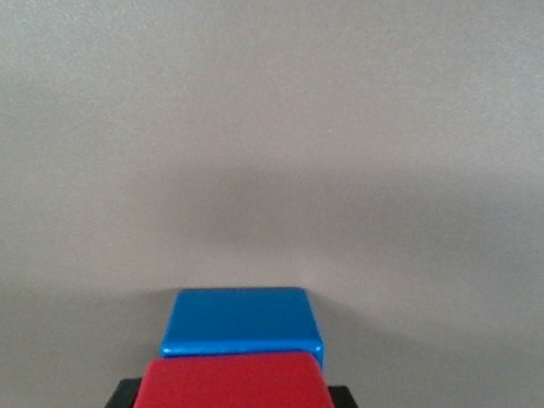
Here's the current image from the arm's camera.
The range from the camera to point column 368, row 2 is 7.3 in.
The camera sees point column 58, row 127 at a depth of 7.4 in.
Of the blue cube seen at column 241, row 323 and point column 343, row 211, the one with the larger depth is point column 343, row 211.
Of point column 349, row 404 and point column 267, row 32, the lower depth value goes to point column 349, row 404.
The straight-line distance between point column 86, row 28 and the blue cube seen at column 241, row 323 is 4.4 in.
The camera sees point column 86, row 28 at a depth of 7.2 in.
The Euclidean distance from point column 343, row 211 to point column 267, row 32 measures 2.7 in.
